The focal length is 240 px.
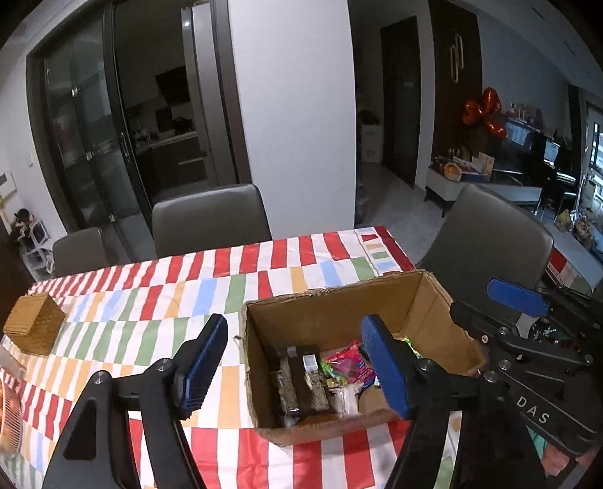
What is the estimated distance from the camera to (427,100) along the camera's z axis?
1.858 meters

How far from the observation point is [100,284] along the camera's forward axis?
1.688 feet

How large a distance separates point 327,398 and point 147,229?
5.688 ft

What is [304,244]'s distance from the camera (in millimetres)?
598

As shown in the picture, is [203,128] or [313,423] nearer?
[313,423]

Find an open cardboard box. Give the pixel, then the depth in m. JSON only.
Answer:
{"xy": [328, 293], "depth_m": 0.266}

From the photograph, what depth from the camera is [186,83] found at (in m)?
2.468

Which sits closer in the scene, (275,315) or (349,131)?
(275,315)

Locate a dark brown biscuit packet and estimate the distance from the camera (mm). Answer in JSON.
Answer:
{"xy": [301, 380], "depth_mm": 289}

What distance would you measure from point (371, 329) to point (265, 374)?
0.223m

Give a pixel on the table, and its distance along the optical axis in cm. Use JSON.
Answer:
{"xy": [206, 292], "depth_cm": 47.9}

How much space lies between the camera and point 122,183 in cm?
124.2

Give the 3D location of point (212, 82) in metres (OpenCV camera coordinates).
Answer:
(-0.479, -0.902, 1.033)

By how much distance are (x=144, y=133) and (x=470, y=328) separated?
407.4 cm

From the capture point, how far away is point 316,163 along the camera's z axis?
1.282 metres

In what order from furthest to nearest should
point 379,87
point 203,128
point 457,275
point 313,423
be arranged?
point 379,87 > point 203,128 > point 457,275 > point 313,423

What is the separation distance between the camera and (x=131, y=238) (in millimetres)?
1518

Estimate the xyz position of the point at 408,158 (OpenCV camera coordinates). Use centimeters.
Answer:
(131.2, -106.8, 260.4)

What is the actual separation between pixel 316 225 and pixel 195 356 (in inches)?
57.33

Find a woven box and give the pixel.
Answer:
(34, 328)

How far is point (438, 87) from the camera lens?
1622 mm
